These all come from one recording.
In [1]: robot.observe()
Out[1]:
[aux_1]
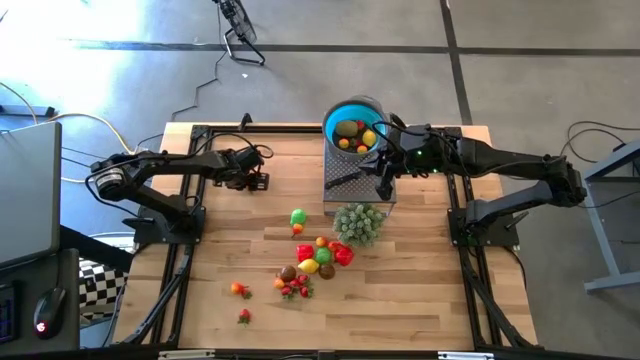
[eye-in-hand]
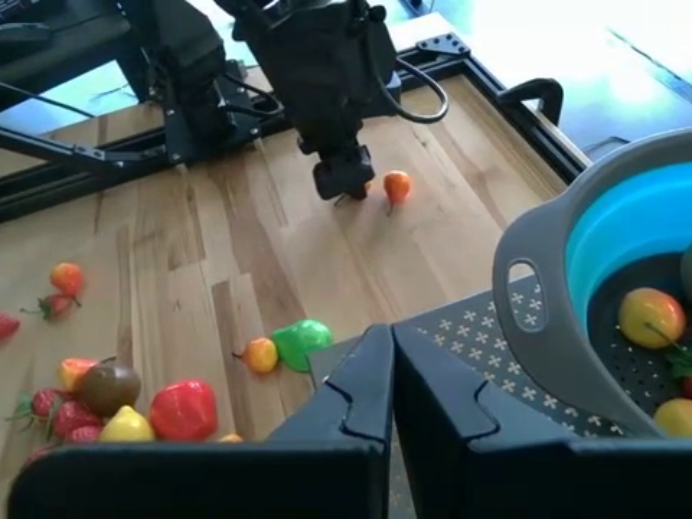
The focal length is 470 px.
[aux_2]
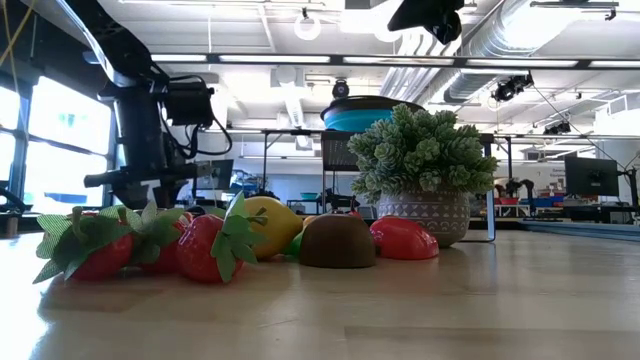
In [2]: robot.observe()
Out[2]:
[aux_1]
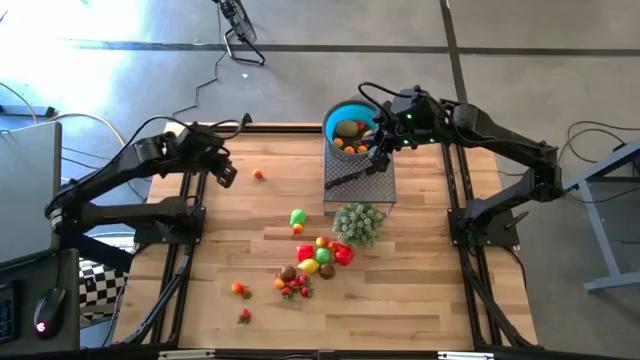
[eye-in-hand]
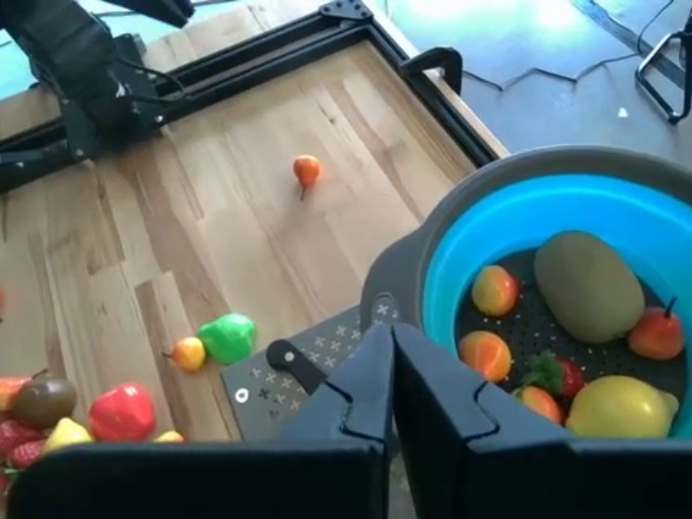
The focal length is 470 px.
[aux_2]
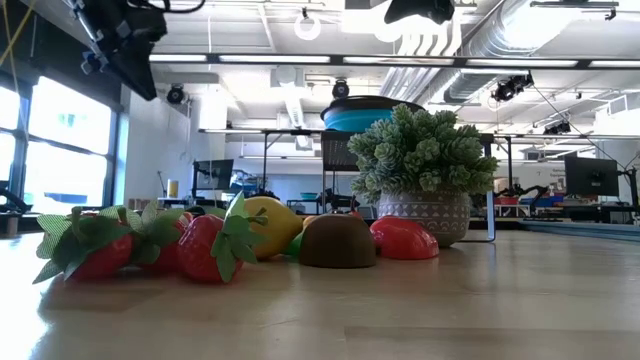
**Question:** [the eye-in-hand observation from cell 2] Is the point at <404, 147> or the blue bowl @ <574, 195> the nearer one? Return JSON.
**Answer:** {"estimate": "blue bowl @ <574, 195>"}

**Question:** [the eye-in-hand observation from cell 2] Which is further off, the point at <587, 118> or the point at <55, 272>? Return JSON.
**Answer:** {"estimate": "point at <587, 118>"}

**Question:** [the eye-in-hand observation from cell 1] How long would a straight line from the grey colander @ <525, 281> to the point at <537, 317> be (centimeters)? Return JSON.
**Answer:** {"estimate_cm": 1.7}

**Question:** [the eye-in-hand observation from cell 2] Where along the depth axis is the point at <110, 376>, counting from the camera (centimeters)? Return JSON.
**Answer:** {"estimate_cm": 46.7}

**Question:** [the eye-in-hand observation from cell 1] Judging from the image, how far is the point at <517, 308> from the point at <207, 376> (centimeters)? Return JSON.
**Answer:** {"estimate_cm": 32.5}

